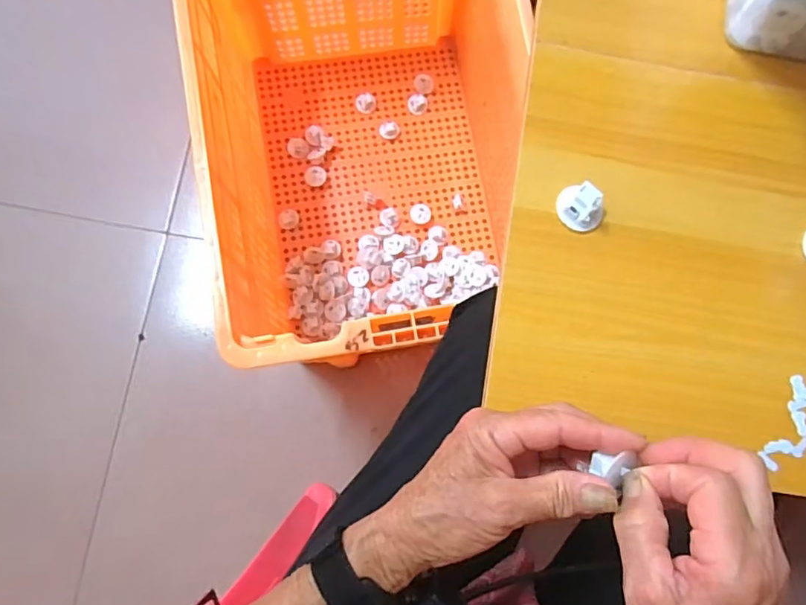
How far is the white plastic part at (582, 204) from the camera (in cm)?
36.8
